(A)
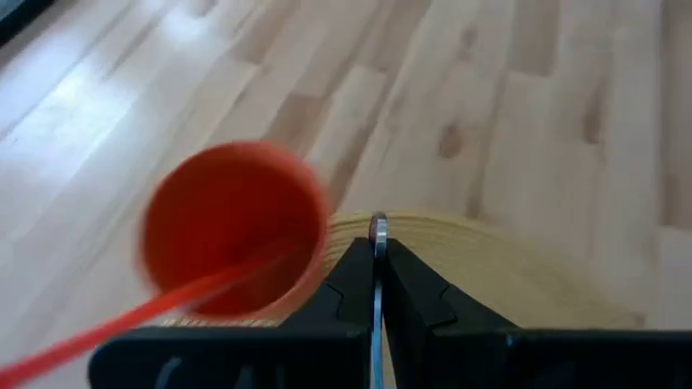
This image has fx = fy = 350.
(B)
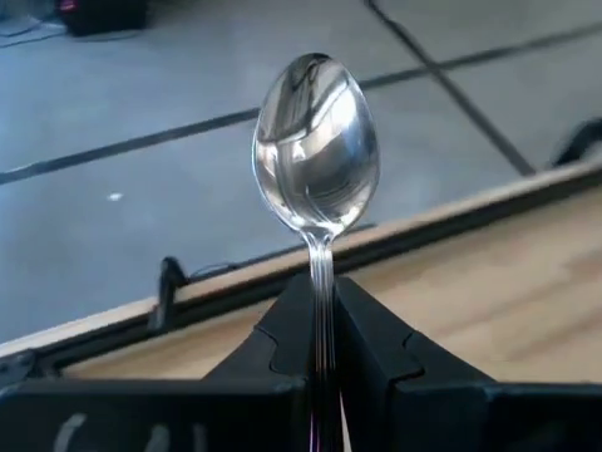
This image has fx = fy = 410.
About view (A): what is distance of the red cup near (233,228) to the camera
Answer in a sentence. The camera's distance to the red cup near (233,228) comes out to 20.4 cm.
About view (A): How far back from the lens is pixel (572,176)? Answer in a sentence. The depth of pixel (572,176) is 27.9 cm.
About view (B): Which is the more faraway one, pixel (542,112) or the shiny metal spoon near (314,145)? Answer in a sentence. Of the pair pixel (542,112) and the shiny metal spoon near (314,145), the one farther out is pixel (542,112).
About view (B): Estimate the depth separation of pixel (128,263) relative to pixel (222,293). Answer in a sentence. Pixel (128,263) sits deeper in the scene than pixel (222,293), by 106.7 cm.
